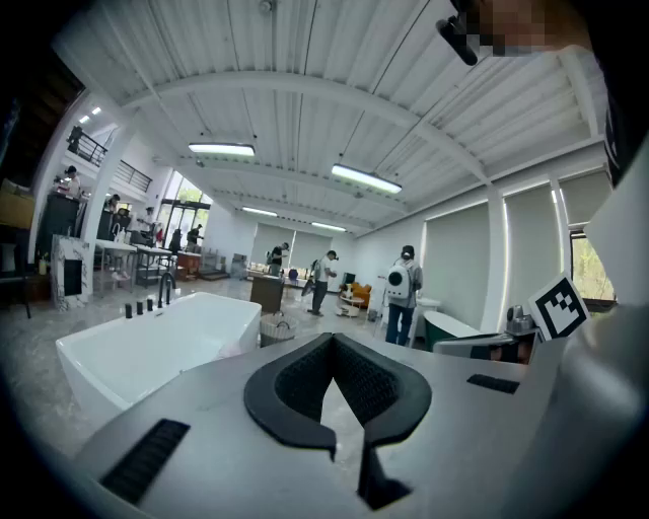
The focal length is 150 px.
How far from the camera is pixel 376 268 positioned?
485.9cm

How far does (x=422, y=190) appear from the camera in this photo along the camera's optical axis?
2676 millimetres

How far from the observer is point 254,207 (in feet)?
15.548

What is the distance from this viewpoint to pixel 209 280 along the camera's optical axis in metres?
4.141

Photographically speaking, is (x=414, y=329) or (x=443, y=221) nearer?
(x=414, y=329)

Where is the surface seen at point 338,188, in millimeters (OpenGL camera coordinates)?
(163, 1477, -3003)

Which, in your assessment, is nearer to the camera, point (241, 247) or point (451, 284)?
point (451, 284)

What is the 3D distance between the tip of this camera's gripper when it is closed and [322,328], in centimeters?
280.6

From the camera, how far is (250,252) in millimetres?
5530

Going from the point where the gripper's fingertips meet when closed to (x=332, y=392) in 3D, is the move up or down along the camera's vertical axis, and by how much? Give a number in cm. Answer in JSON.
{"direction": "down", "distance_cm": 112.5}

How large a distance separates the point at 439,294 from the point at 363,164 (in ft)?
9.162

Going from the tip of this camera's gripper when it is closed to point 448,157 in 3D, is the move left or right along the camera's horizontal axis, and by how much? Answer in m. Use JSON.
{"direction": "right", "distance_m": 1.726}

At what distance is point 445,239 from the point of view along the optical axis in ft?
8.713

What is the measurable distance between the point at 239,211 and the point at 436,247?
657.0cm

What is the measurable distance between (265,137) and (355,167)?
159.3 centimetres

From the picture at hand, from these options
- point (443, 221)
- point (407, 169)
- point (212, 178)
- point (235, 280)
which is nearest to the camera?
point (407, 169)

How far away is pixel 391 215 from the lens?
414.8 centimetres

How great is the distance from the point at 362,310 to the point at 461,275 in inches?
115.69

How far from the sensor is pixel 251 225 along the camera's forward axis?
5530mm

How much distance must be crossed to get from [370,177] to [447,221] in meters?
1.889

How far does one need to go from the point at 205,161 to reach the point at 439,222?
517.9cm

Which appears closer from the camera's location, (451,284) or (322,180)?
(451,284)

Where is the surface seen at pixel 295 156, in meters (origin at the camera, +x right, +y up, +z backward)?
(-0.609, 1.813, -2.379)

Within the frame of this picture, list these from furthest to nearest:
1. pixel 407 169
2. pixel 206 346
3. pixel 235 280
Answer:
pixel 235 280, pixel 407 169, pixel 206 346

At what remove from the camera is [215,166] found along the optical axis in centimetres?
247.0

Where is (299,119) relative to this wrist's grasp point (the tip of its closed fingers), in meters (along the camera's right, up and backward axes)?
(-0.410, 1.902, -1.477)

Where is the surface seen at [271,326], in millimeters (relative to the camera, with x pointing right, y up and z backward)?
(-605, -693, -1451)
